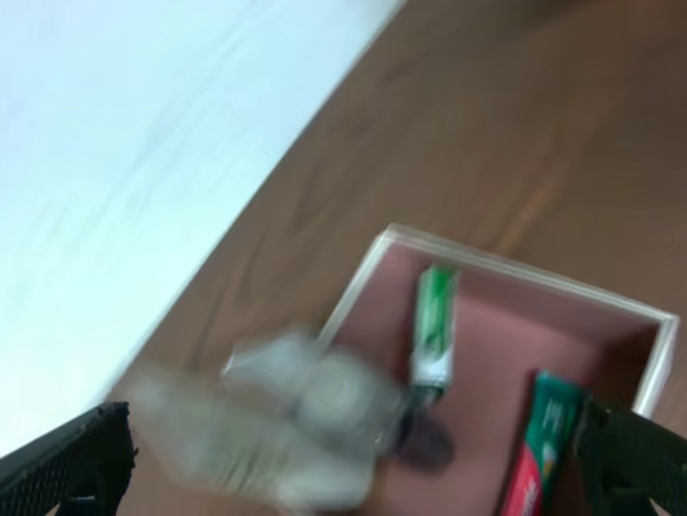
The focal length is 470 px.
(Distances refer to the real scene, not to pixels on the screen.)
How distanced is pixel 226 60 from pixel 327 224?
21.6 cm

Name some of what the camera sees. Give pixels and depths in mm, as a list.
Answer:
- red-green toothpaste carton [540,447]: 303 mm
- table [484,136]: 467 mm
- container [520,273]: 283 mm
- green tube [434,328]: 325 mm
- blurred grey-white crumpled packet [299,420]: 265 mm

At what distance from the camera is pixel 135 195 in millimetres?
505

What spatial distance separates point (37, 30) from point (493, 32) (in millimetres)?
465

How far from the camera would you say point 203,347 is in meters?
0.52

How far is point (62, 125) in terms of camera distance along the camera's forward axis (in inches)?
17.18

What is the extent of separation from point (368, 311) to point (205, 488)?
23.9cm

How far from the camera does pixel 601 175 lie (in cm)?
38.4

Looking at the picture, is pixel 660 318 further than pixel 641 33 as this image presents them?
No

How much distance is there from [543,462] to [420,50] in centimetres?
48.9

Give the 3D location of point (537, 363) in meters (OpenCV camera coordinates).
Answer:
(0.140, 0.076, 0.334)

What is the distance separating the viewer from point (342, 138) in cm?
57.7

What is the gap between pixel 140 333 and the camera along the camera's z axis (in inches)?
22.46

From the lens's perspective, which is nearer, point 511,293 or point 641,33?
point 511,293

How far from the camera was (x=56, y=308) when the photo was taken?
49.3 cm

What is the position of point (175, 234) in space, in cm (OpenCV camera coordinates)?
(-20.0, -2.8, 55.3)

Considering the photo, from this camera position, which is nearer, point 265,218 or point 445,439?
point 445,439

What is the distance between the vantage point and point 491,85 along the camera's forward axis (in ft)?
1.63
